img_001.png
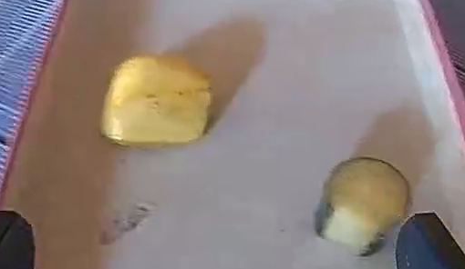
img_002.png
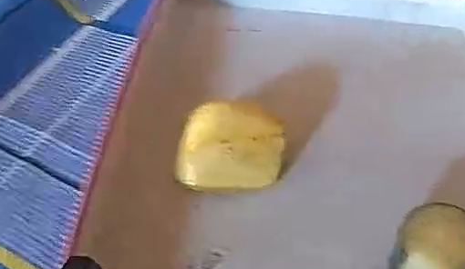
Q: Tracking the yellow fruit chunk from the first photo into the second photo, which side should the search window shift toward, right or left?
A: Right.
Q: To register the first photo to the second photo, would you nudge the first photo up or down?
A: Down.
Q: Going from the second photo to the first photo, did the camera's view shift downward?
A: Yes.
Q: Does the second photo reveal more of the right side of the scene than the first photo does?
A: No.
